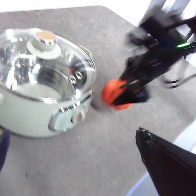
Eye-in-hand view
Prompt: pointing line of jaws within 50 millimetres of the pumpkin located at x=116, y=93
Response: no

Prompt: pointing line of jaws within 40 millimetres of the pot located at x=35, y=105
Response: no

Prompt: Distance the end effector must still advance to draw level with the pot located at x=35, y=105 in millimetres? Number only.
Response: 193

